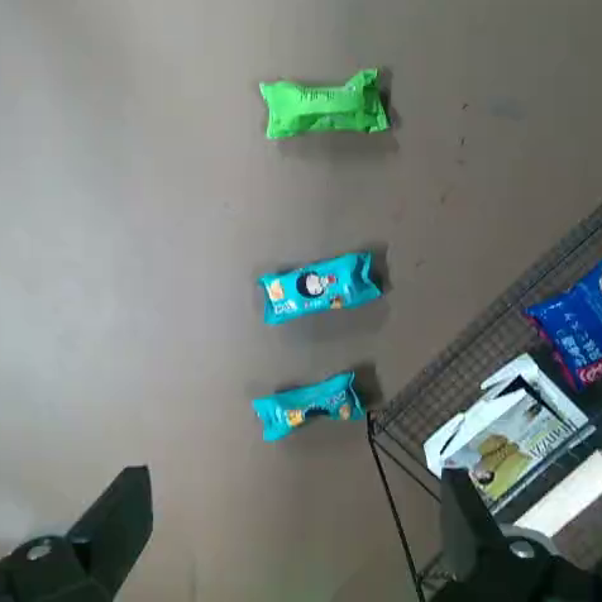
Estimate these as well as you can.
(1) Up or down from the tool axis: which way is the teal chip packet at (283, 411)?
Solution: down
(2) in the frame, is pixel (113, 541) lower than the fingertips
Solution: yes
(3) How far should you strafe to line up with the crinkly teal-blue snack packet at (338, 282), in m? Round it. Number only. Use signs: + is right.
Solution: 0.02
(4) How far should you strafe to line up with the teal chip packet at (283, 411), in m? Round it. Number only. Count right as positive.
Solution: -0.04
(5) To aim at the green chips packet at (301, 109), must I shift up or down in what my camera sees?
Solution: up
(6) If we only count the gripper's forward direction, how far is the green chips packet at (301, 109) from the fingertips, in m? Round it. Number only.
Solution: 0.34
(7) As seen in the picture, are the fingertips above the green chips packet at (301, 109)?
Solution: no
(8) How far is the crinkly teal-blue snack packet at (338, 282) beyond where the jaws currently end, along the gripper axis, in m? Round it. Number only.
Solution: 0.36
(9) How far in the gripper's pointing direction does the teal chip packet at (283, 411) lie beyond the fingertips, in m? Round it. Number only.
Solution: 0.37
